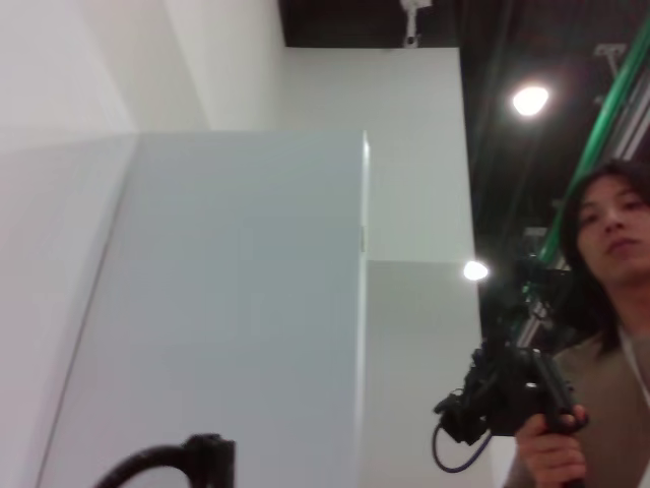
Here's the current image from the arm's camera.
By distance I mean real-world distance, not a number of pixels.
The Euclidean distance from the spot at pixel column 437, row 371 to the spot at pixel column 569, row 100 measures 2.53 meters.
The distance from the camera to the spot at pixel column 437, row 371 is 1.82 meters.
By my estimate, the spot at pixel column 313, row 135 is 1.03 meters from the camera.
